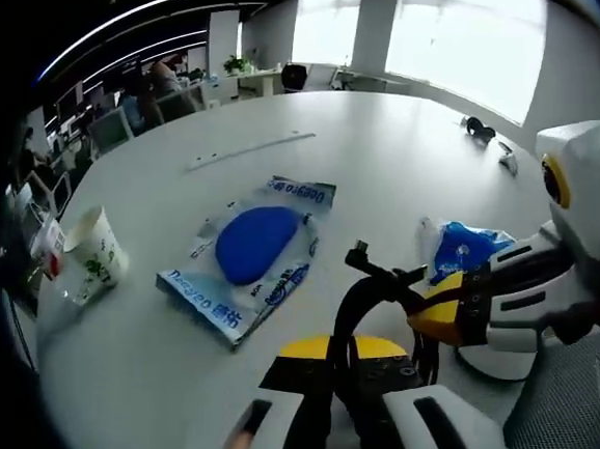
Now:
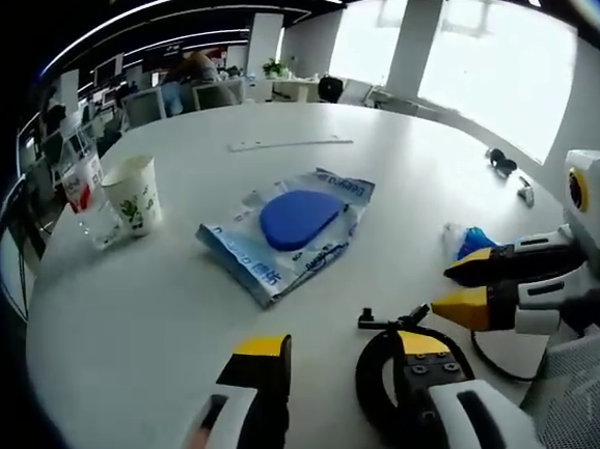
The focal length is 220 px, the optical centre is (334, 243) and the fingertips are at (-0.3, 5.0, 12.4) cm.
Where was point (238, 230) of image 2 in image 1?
[195, 270]
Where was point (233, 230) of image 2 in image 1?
[190, 271]
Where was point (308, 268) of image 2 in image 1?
[268, 302]
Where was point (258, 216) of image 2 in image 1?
[214, 248]
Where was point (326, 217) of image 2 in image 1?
[284, 236]
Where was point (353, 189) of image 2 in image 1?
[312, 195]
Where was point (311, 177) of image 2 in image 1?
[267, 189]
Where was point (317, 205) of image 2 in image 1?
[273, 224]
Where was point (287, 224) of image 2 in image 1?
[243, 254]
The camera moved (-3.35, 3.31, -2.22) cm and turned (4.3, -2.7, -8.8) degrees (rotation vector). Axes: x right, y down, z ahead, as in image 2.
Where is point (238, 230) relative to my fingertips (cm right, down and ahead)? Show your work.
Same point in image 1: (195, 270)
Lens distortion: significant, but it mostly cancels in the depth
Corrected for the turn = (195, 270) rotated by (-4.3, 2.7, 8.8) degrees = (204, 265)
Shift in y = 265 - 230 = 35 px
Pixels from centre = 265 - 243 = 22 px
Depth = (focal length · move down - pixels from centre · move ahead) / shift = (220 · 3.31 - 22 · (-2.22)) / 35 = (728.2 - (-48.84)) / 35 = 777.04 / 35 = 22.2 cm
Right of the camera ≈ -10.4 cm
Down from the camera ≈ -1.4 cm
From the fingertips = (right, down, depth) - fingertips = (-10.4, -1.4, 22.2) - (-0.3, 5.0, 12.4) = (-10.1, -6.4, 9.8) cm
Between the fingers? no
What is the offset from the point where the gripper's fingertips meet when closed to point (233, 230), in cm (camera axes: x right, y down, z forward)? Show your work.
Same point in image 1: (190, 271)
Lens distortion: significant, but it mostly cancels in the depth
Corrected for the turn = (190, 271) rotated by (-4.3, 2.7, 8.8) degrees = (199, 266)
Shift in y = 266 - 230 = 36 px
Pixels from centre = 266 - 243 = 23 px
Depth = (focal length · move down - pixels from centre · move ahead) / shift = (220 · 3.31 - 23 · (-2.22)) / 36 = (728.2 - (-51.06)) / 36 = 779.26 / 36 = 21.6 cm
Right of the camera ≈ -10.8 cm
Down from the camera ≈ -1.3 cm
From the fingertips = (right, down, depth) - fingertips = (-10.8, -1.3, 21.6) - (-0.3, 5.0, 12.4) = (-10.5, -6.3, 9.2) cm
Between the fingers? no
